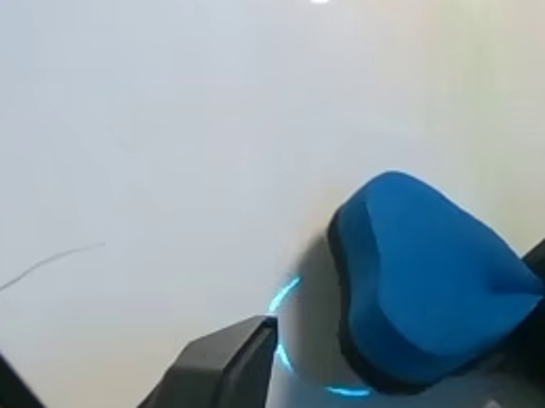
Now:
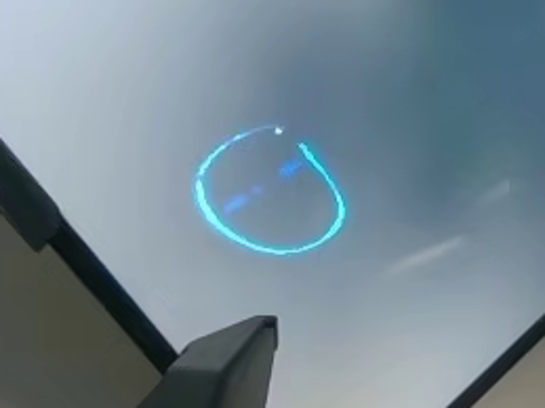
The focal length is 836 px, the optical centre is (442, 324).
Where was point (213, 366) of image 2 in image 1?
on the gripper
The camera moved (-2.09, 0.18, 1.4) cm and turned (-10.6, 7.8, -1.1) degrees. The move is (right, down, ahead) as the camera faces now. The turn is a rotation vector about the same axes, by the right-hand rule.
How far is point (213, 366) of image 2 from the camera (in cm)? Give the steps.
Match in image 1: it moves with the camera, so can't triangulate
Depth ~ 10.2 cm
